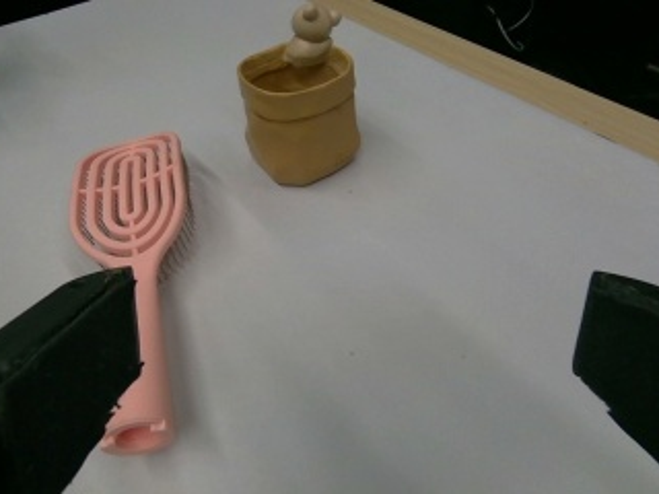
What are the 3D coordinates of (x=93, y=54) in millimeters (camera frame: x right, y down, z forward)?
(-248, -203, 458)

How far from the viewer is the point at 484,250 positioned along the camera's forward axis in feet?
0.957

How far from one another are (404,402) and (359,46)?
370 millimetres

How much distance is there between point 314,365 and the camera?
9.55 inches

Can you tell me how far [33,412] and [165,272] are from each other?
229 millimetres

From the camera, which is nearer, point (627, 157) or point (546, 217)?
point (546, 217)

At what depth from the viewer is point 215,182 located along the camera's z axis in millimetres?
333

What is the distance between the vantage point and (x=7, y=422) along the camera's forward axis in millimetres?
54

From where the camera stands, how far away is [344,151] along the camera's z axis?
1.071ft

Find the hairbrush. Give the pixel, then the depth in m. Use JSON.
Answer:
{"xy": [132, 237], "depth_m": 0.260}

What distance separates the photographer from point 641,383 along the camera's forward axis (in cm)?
7.6

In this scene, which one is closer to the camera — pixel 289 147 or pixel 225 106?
pixel 289 147

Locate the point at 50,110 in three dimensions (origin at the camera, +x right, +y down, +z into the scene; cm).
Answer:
(-25.3, -12.4, 39.3)

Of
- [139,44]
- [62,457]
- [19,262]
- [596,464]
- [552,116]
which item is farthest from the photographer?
[139,44]

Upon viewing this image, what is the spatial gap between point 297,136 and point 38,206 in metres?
0.198

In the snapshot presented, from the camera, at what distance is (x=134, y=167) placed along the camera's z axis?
0.292 meters

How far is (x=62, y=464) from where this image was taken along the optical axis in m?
0.065

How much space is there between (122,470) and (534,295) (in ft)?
0.791
